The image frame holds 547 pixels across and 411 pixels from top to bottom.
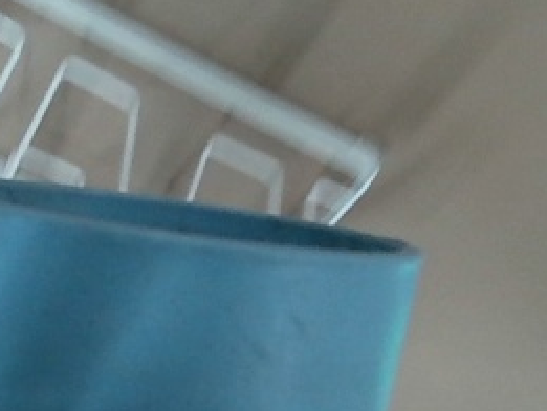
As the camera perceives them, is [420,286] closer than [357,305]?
No

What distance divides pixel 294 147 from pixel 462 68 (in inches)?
3.77

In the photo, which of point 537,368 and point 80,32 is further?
point 537,368

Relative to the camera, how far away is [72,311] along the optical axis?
0.314ft

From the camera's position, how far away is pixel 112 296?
95 millimetres

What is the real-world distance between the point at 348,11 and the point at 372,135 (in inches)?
2.90

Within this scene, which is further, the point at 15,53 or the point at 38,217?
the point at 15,53

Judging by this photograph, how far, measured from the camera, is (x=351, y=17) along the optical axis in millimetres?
404

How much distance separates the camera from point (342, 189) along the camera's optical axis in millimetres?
470

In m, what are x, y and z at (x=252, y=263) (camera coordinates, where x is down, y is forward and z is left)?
(0.007, 0.097, 0.003)

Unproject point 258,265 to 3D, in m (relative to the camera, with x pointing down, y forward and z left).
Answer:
(0.007, 0.097, 0.002)

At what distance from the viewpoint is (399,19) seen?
40.4 centimetres

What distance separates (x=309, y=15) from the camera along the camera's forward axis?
0.405 meters

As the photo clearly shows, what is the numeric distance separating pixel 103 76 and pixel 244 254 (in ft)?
1.166

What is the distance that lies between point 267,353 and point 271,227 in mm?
66

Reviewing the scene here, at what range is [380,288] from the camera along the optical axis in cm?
10.8

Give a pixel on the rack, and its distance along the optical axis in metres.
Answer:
(130, 128), 0.454 metres

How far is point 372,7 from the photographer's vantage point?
40.0 cm
